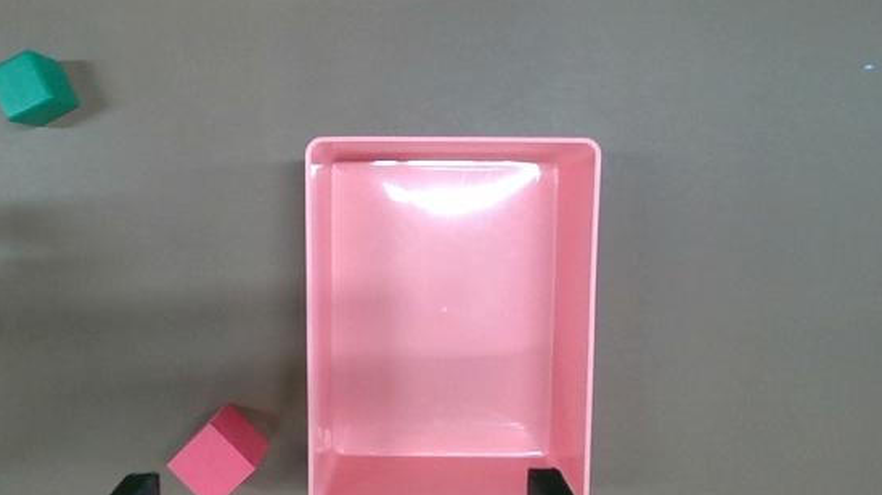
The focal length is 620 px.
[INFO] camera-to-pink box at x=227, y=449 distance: 572 millimeters
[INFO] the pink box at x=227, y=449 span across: 80 millimeters
